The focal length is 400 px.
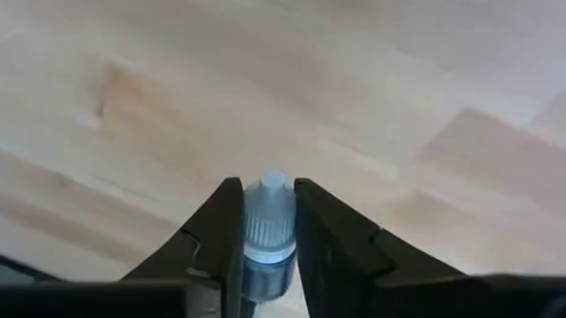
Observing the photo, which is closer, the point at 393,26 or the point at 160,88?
the point at 393,26

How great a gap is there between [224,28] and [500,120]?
9.6 cm

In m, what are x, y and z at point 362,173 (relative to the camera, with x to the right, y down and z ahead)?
(0.032, 0.005, 0.167)

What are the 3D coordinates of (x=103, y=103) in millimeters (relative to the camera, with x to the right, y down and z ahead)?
(-77, -24, 162)

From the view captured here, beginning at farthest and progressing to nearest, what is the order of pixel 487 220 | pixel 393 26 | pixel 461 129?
pixel 487 220 → pixel 461 129 → pixel 393 26

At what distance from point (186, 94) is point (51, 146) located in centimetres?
9.0

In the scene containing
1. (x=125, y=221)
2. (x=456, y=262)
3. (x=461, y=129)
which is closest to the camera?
(x=461, y=129)

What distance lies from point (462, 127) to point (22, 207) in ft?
0.816

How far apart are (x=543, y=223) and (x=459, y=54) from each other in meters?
0.087

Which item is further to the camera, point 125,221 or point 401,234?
point 125,221

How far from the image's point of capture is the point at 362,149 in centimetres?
15.7

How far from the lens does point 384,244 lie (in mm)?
72

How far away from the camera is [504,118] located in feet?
0.452

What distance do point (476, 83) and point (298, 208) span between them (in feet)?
0.250

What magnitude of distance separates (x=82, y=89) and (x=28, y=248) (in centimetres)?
18.5

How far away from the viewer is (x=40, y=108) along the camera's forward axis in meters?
0.171

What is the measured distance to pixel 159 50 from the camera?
13.9 cm

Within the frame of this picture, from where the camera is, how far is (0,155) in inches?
7.99

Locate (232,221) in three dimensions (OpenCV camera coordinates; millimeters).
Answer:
(-10, 12, 79)

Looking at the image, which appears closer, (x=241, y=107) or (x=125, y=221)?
(x=241, y=107)

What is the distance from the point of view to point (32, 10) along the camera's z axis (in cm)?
13.5

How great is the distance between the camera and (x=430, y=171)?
0.160m

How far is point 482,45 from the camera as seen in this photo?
0.397ft
